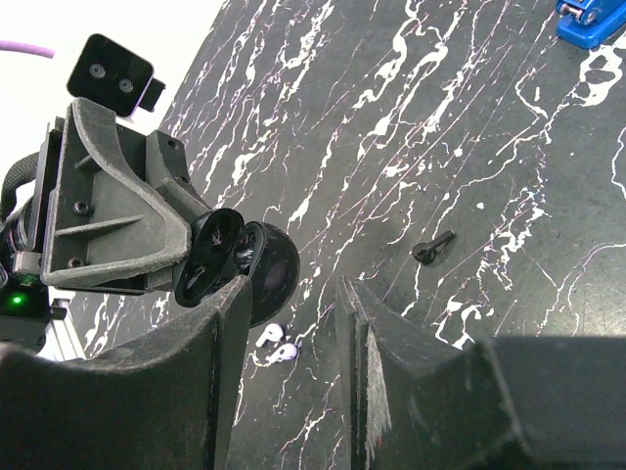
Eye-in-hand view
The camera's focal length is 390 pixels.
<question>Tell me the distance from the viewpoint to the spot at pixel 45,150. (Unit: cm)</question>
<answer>20.4 centimeters</answer>
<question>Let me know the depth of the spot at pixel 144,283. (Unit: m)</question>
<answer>0.214 meters</answer>
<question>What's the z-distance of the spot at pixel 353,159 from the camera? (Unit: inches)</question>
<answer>14.1 inches</answer>
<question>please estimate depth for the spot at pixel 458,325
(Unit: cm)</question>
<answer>26.0 centimeters</answer>
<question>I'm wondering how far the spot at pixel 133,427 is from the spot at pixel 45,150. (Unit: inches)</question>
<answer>8.0 inches</answer>
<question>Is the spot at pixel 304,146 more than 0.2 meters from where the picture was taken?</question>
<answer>Yes</answer>
